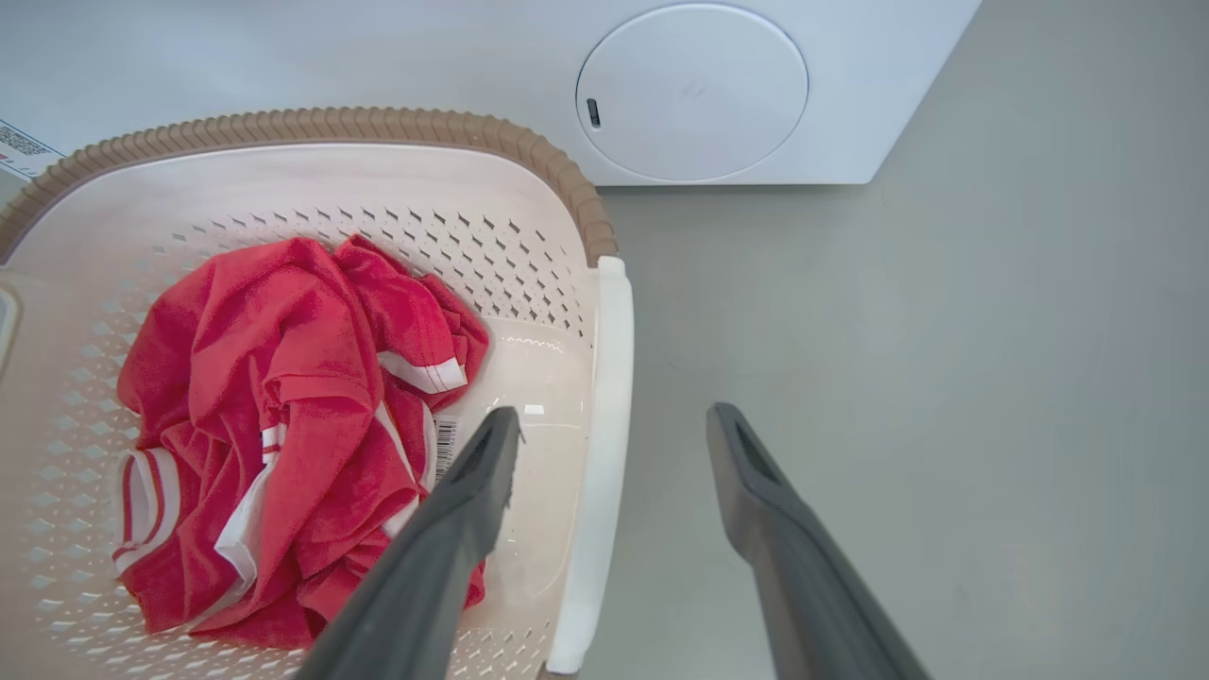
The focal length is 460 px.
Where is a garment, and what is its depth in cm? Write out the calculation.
Position in the image: (304, 350)
Opposite edges: (191, 632), (355, 236)
Size in pixels = sqrt((355 - 191)^2 + (632 - 236)^2) = 429 px
Real size: about 20.7 cm
Distance = focal length * real size / size in pixels = 460 * 20.7 / 429 = 22.2 cm
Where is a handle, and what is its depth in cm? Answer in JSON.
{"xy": [833, 636], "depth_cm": 6.0}
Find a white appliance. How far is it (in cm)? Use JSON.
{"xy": [753, 91], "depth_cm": 23.4}
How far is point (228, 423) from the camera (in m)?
0.22
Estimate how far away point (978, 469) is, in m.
0.24
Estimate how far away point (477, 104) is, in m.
0.25
